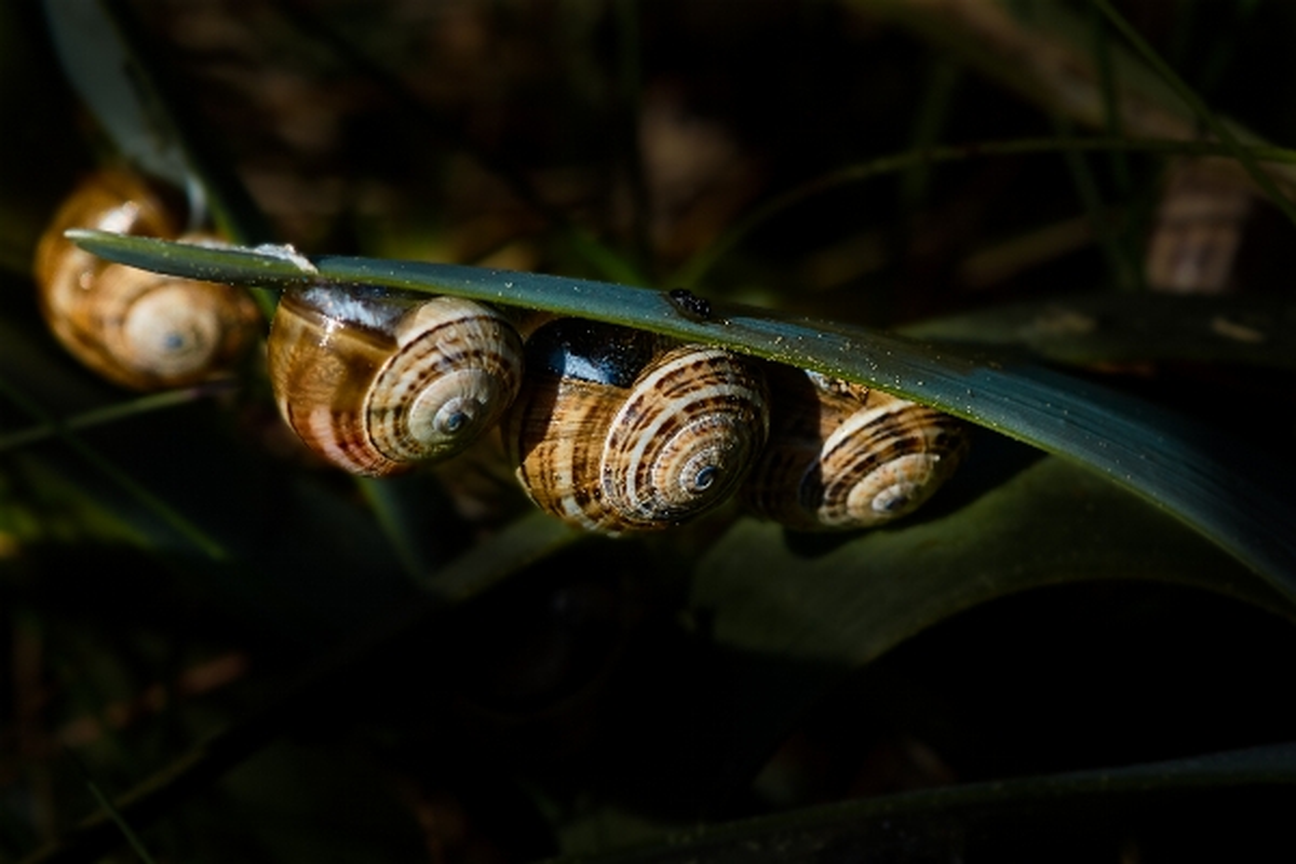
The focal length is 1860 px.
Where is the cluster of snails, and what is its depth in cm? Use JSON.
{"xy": [549, 402], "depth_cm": 12.2}
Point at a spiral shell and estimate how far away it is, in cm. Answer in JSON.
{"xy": [631, 426], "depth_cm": 12.0}
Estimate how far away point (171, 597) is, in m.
0.169
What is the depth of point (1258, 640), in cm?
14.1
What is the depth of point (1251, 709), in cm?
13.9
